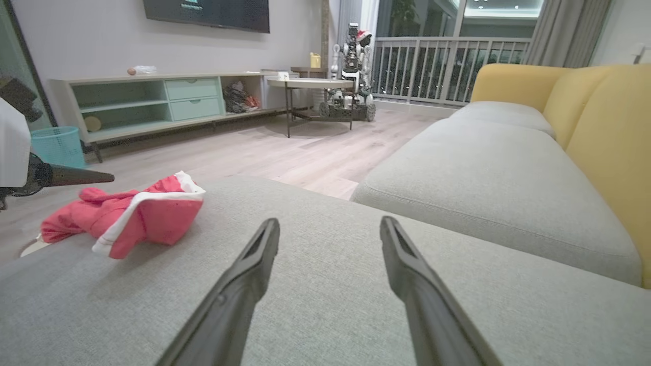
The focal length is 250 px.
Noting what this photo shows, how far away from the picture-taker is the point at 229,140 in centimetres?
219.9

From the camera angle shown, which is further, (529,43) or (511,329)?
(529,43)

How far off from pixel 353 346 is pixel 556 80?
2.835 meters

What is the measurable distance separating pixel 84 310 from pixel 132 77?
2.010 meters

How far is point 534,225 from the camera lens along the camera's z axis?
1.509 feet

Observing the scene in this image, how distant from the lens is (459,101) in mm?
3491

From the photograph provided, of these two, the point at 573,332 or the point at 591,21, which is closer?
the point at 573,332

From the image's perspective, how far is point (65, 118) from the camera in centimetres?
158.6

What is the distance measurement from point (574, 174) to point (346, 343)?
83.2 cm

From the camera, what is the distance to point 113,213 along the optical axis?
0.338 m

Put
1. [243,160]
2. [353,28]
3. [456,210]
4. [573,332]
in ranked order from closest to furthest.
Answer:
[573,332] < [456,210] < [243,160] < [353,28]

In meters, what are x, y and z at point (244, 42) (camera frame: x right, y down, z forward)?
(-0.836, -1.641, 2.537)

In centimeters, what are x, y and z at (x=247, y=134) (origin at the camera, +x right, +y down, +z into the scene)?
(-73.0, -63.6, 234.2)

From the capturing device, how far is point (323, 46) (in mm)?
3314

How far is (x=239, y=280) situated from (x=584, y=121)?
156.0 cm

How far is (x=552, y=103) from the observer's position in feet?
5.951

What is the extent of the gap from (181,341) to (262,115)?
3.275m

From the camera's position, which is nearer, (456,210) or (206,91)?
(456,210)

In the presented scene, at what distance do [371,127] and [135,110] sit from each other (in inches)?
85.65

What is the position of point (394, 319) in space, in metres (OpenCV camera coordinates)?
(0.062, 0.105, 0.225)

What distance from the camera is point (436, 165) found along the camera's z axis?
0.650m

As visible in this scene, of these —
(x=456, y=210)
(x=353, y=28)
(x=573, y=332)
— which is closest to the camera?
(x=573, y=332)

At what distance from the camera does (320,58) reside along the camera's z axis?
10.306ft
